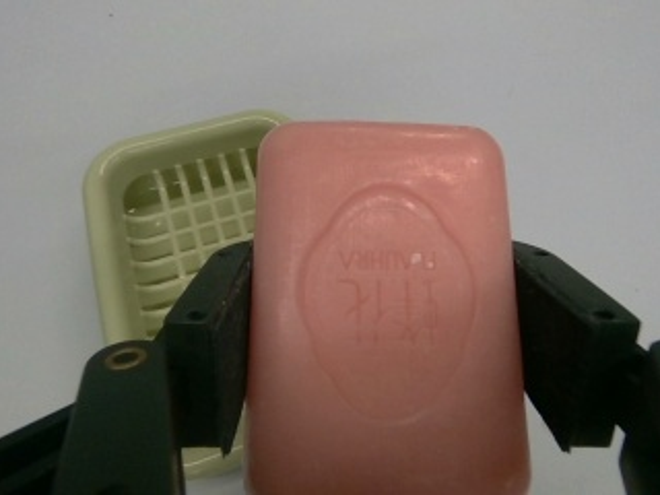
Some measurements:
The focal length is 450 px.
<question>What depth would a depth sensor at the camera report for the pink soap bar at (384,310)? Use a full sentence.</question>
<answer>The estimated depth of the pink soap bar at (384,310) from the camera is 7.5 cm.</answer>
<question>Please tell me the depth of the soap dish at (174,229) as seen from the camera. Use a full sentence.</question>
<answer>From where the picture was taken, the soap dish at (174,229) is about 17.1 cm away.</answer>
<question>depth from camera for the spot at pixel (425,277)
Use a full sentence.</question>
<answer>The camera's distance to the spot at pixel (425,277) comes out to 7.6 cm.</answer>
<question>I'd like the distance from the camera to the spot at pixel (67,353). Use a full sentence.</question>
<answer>The spot at pixel (67,353) has a depth from the camera of 16.7 cm.</answer>
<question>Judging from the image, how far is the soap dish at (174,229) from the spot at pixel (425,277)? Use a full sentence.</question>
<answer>The soap dish at (174,229) and the spot at pixel (425,277) sit about 12.2 cm from each other.</answer>
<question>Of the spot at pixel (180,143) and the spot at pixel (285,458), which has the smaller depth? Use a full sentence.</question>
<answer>Between the spot at pixel (180,143) and the spot at pixel (285,458), the one more in the foreground is the spot at pixel (285,458).</answer>
